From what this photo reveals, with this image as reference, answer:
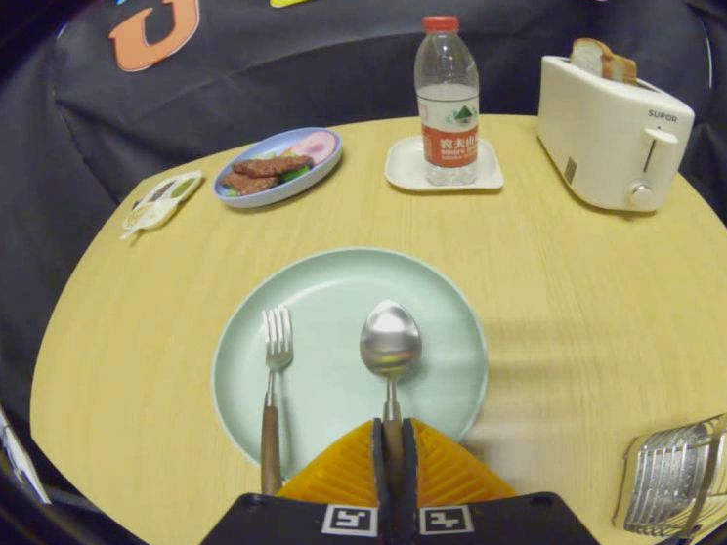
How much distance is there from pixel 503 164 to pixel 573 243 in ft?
0.574

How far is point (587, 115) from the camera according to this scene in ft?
0.684

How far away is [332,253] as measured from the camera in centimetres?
27.7

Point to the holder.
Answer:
(698, 476)

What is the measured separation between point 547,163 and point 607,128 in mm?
165

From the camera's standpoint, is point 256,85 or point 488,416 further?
point 256,85

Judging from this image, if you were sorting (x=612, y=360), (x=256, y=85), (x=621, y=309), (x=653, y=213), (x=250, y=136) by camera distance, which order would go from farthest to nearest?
(x=250, y=136), (x=256, y=85), (x=653, y=213), (x=621, y=309), (x=612, y=360)

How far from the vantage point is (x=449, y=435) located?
0.168m

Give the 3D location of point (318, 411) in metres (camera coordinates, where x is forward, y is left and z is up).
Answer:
(0.210, 0.036, -0.117)

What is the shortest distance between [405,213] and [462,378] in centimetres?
21.8

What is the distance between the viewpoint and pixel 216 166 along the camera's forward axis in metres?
0.579

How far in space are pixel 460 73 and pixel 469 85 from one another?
0.018 metres

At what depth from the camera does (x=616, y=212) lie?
0.278 m

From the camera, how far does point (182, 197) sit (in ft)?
1.611

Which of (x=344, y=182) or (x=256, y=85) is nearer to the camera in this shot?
(x=344, y=182)

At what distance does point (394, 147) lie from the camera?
1.420ft

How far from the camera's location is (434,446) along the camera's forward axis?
105mm

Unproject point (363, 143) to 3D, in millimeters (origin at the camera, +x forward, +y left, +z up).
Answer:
(491, 5, 251)
